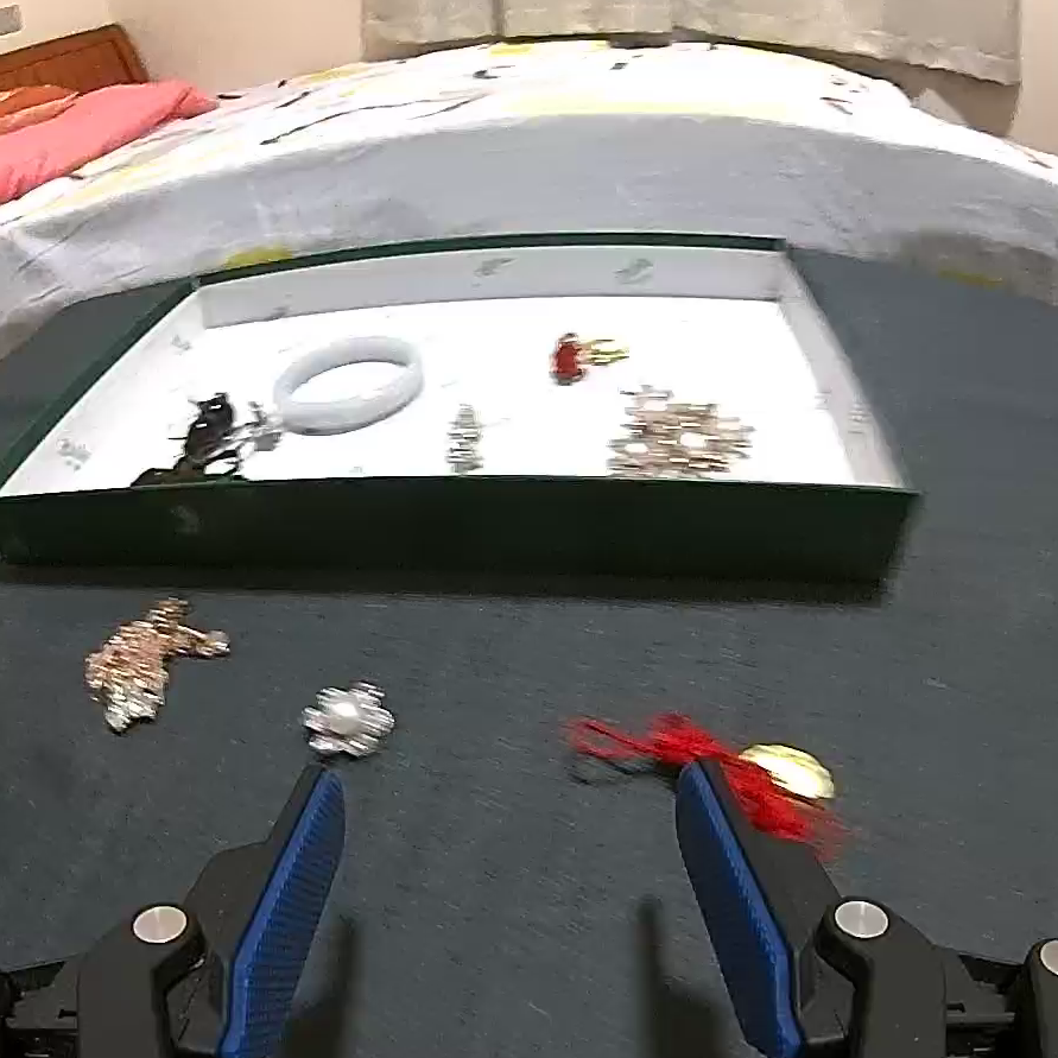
> If the arm reached for the image centre instead of the gold disc, which way would it be off from the gold disc, right or left?
Left.
> With the camera held level facing south, which way from centre lies the pearl flower brooch, west or east?
East.
> If you stood behind the lens, would the gold disc be on your right compared to the pearl flower brooch?
Yes.
